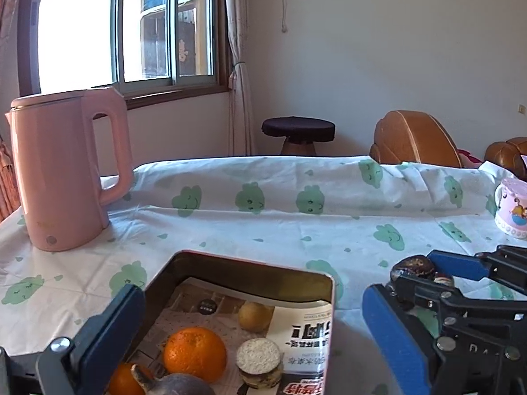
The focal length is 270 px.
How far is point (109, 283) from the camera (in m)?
0.268
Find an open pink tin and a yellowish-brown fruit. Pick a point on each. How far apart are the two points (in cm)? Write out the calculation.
Open pink tin: pixel (251, 267), depth ≈ 24.0 cm
Yellowish-brown fruit: pixel (256, 315), depth ≈ 21.2 cm
Difference across the image ≈ 3.6 cm
Depth difference = 24.0 − 21.2 = 2.8 cm
Distance = √(difference across the image² + depth difference²) = √(3.6² + 2.8²) = 4.6 cm
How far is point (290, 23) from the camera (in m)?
2.075
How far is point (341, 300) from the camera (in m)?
0.250
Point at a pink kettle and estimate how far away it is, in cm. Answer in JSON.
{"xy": [69, 173], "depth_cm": 30.1}
